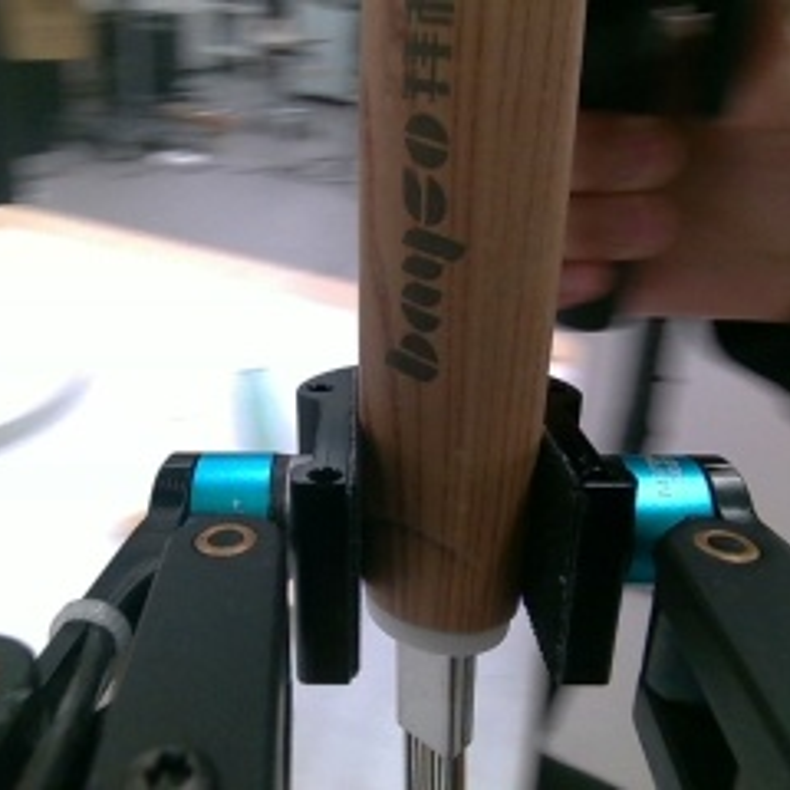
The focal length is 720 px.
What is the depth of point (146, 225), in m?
2.547
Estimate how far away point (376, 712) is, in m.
0.258
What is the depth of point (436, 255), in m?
0.076
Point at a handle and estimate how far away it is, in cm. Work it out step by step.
Position in the image: (472, 330)
Edges: (361, 313), (555, 316)
Span in pixels = √((555 − 361)² + (316 − 313)²) = 194 px
Physical span ≈ 2.2 cm
Depth = focal length × physical span / span in pixels = 720 × 2.2 / 194 = 8.2 cm
